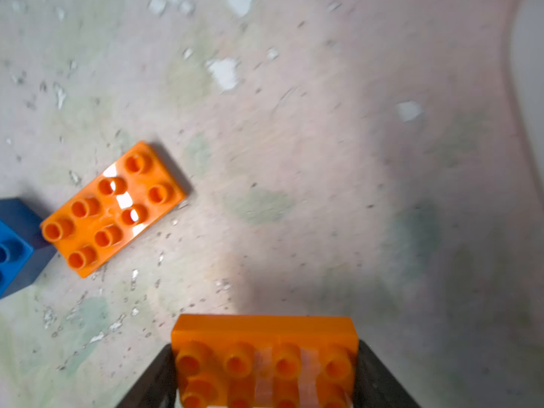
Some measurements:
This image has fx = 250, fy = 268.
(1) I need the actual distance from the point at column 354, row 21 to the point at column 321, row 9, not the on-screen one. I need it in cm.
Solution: 1.6 cm
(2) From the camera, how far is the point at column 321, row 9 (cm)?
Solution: 12.3 cm
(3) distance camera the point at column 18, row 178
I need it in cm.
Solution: 12.0 cm
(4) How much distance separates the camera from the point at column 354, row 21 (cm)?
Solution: 12.5 cm
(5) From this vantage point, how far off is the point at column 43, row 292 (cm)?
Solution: 12.6 cm
